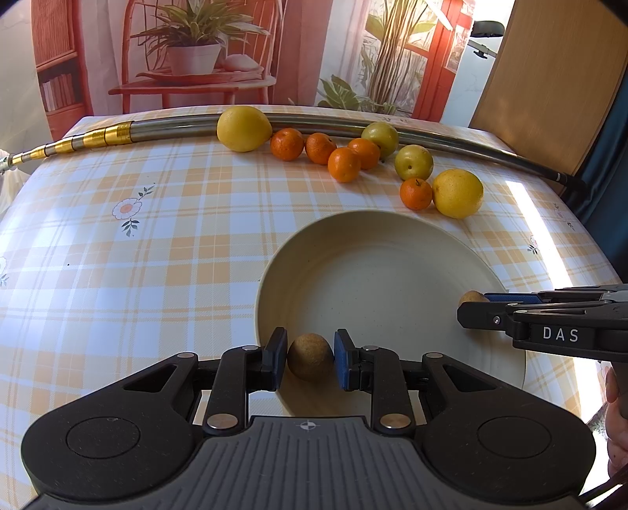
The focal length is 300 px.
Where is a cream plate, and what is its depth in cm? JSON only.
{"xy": [389, 278], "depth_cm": 22.2}
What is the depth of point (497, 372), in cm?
16.7
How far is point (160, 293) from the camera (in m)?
0.192
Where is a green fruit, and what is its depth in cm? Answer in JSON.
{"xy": [413, 162], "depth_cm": 30.0}
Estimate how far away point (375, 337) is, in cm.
18.9
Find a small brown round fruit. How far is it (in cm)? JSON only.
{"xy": [310, 356], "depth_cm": 13.8}
